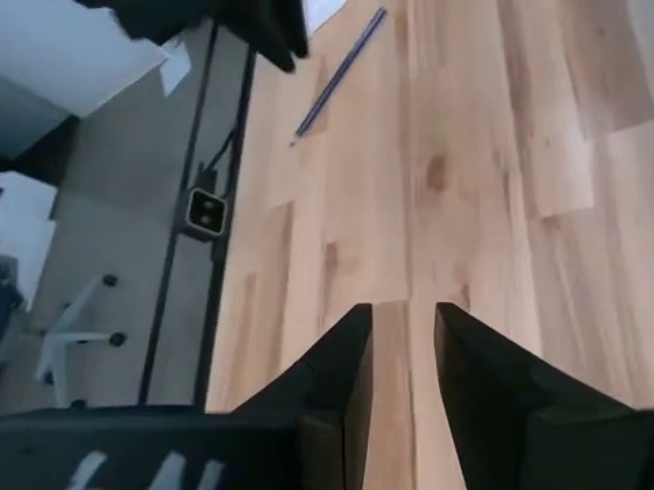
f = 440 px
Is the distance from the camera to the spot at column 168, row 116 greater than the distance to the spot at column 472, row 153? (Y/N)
Y
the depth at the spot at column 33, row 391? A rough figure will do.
About 2.6 m
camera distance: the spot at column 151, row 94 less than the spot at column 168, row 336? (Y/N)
N
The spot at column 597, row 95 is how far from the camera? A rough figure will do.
About 0.3 m
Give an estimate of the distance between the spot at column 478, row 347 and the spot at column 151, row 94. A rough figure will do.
About 3.4 m
